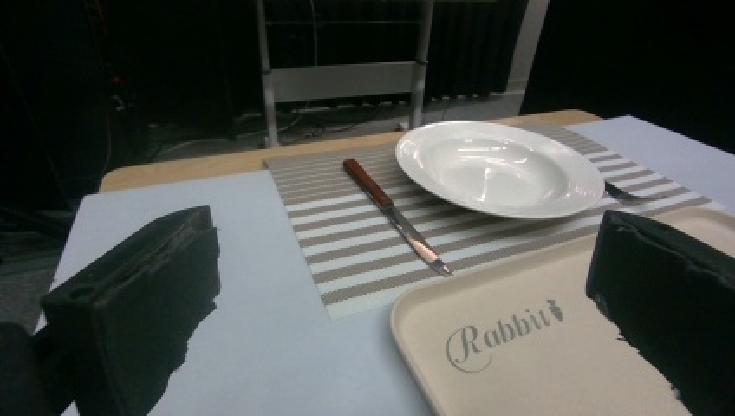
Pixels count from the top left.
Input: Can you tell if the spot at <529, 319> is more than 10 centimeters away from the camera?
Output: yes
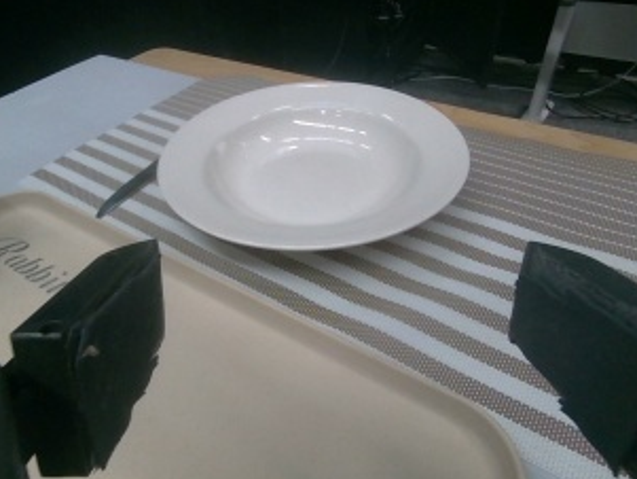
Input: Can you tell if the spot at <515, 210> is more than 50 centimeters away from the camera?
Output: no
